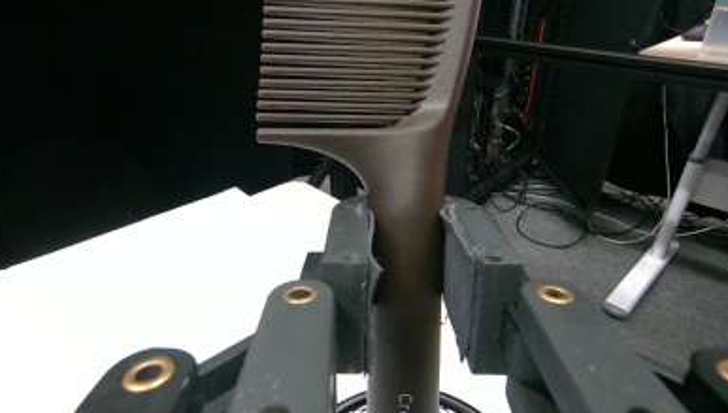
Which sits closer to the camera, the brown comb at (400, 151) or the spot at pixel (647, 297), in this frame?
the brown comb at (400, 151)

Is the spot at pixel (436, 49) nearer the camera than the spot at pixel (8, 404), or is it the reverse?
the spot at pixel (436, 49)

I need the depth offset of the spot at pixel (155, 272) relative to the spot at pixel (378, 115), please.
31.3 centimeters

Which would the camera see as farther away: the spot at pixel (513, 121) or the spot at pixel (289, 100)?
the spot at pixel (513, 121)

Work out how far the brown comb at (400, 151) is from the spot at pixel (513, 121).
187.0 centimeters

How far apart, point to point, are the spot at pixel (289, 100) and the spot at pixel (647, 297)?
148.0 centimeters

